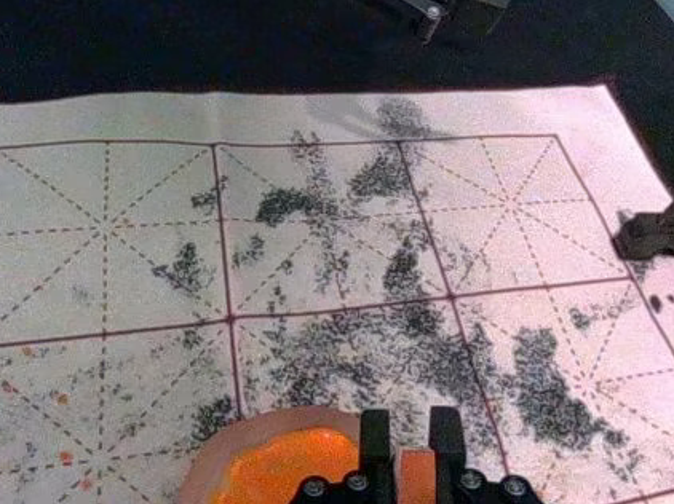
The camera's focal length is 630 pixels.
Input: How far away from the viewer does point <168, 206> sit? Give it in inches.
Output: Roughly 11.6 in from the viewpoint.
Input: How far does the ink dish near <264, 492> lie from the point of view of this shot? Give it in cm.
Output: Estimated at 21.4 cm.
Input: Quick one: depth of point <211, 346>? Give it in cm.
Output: Close to 25.8 cm.
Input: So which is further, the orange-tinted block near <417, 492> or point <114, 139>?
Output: Looks like point <114, 139>.
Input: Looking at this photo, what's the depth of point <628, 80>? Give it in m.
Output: Somewhere near 0.399 m.
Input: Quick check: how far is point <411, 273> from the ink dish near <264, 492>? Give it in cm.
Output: Roughly 11.9 cm.
